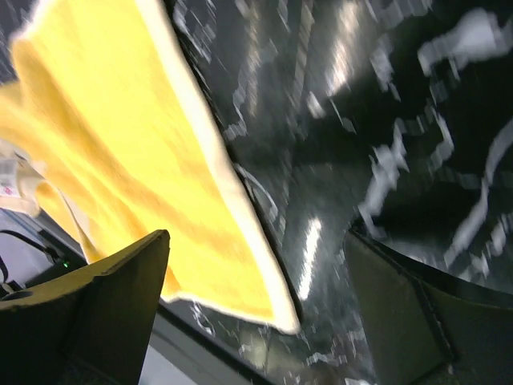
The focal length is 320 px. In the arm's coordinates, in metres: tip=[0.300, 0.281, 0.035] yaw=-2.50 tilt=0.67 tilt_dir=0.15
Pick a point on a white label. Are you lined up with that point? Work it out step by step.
White label: at (8, 164)
Where the gripper would land if lowered straight down: (285, 209)
Gap right in the picture: about -0.351 m
Gap up in the picture: about -0.064 m (measured parallel to the ground, though from here the point appears above the landing spot)
Picture right, in the arm's axes = (cos(yaw), sin(yaw)) = (cos(-2.50), sin(-2.50)) = (-0.801, -0.598)
Picture up, in the arm's axes = (-sin(yaw), cos(yaw)) = (0.598, -0.801)
Move = gap right * picture right + gap up * picture up = -0.351 * (-0.801, -0.598) + (-0.064) * (0.598, -0.801) = (0.243, 0.261) m
Target = tip + move = (0.300, 0.281) + (0.243, 0.261) = (0.543, 0.542) m
Length of the move = sqrt(0.243^2 + 0.261^2) = 0.357 m
Lined up (within 0.02 m)? 0.357 >= 0.02, so no
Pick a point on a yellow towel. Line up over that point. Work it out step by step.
Yellow towel: at (106, 106)
Where the gripper would land if lowered straight down: (285, 209)
Gap right in the picture: about -0.141 m
Gap up in the picture: about 0.034 m
Picture right, in the arm's axes = (cos(yaw), sin(yaw)) = (cos(-2.50), sin(-2.50)) = (-0.801, -0.598)
Picture up, in the arm's axes = (-sin(yaw), cos(yaw)) = (0.598, -0.801)
Move = gap right * picture right + gap up * picture up = -0.141 * (-0.801, -0.598) + 0.034 * (0.598, -0.801) = (0.133, 0.057) m
Target = tip + move = (0.300, 0.281) + (0.133, 0.057) = (0.433, 0.338) m
Length of the move = sqrt(0.133^2 + 0.057^2) = 0.145 m
Lined up before moving (within 0.02 m)? 0.145 >= 0.02, so no
